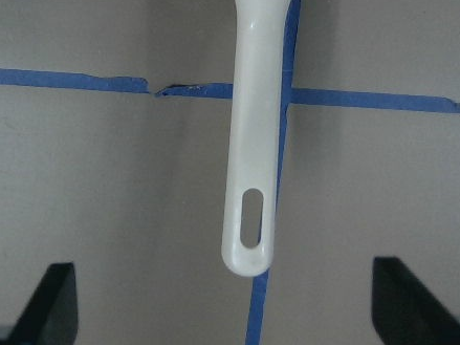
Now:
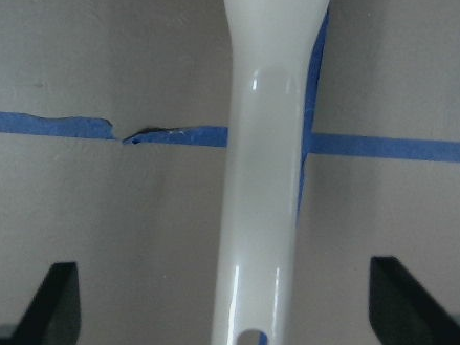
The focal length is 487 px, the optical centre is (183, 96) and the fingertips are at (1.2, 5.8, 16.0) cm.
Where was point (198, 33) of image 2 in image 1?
[210, 14]
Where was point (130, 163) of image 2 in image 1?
[160, 111]
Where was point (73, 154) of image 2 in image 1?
[119, 105]
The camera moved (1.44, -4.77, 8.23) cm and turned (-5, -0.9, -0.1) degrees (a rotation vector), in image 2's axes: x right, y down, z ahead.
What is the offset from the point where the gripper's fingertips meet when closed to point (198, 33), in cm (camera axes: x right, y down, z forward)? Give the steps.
Match in image 1: (210, 14)
Lens distortion: small
Without the rotation = (210, 14) rotated by (5, 0.9, 0.1) degrees = (218, -31)
Shift in y = -31 − 33 = -64 px
Pixels from centre = -31 − 96 = -127 px
Depth = (focal length × move down − pixels from centre × move ahead) / shift = (487 × (-4.77) − (-127) × 8.23) / (-64) = (-2322.99 − (-1045.21)) / (-64) = -1277.78 / (-64) = 20.0 cm
Right of the camera = (x − centre x) × depth / focal length = (198 − 183) × 20.0 / 487 = 0.6 cm
Down from the camera = (y − centre y) × depth / focal length = (33 − 96) × 20.0 / 487 = -2.6 cm
Offset = (right, down, depth) − fingertips = (0.6, -2.6, 20.0) − (1.2, 5.8, 16.0) = (-0.6, -8.4, 4.0) cm
Would the fingertips close on that exact spot? no
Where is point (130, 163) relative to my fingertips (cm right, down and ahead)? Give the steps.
Match in image 1: (160, 111)
Lens distortion: small
Without the rotation = (160, 111) rotated by (5, 0.9, 0.1) degrees = (168, 68)
Shift in y = 68 − 163 = -95 px
Pixels from centre = 68 − 96 = -28 px
Depth = (focal length × move down − pixels from centre × move ahead) / shift = (487 × (-4.77) − (-28) × 8.23) / (-95) = (-2322.99 − (-230.44)) / (-95) = -2092.55 / (-95) = 22.0 cm
Right of the camera = (x − centre x) × depth / focal length = (130 − 183) × 22.0 / 487 = -2.4 cm
Down from the camera = (y − centre y) × depth / focal length = (163 − 96) × 22.0 / 487 = 3.0 cm
Offset = (right, down, depth) − fingertips = (-2.4, 3.0, 22.0) − (1.2, 5.8, 16.0) = (-3.6, -2.8, 6.0) cm
Would the fingertips close on that exact spot? no
